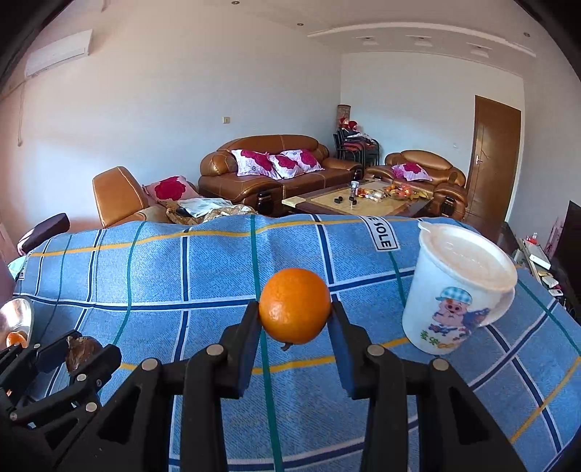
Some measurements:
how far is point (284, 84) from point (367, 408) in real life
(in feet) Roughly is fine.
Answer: About 12 feet
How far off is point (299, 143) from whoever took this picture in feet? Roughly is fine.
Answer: About 10 feet
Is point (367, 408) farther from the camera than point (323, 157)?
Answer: No
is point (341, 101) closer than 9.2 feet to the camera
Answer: No
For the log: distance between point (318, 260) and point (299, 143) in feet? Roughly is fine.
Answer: About 10 feet
